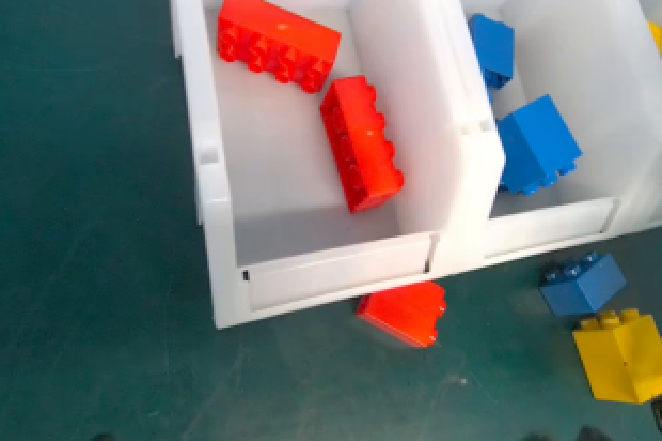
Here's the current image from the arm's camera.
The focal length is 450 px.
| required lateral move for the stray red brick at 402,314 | right |
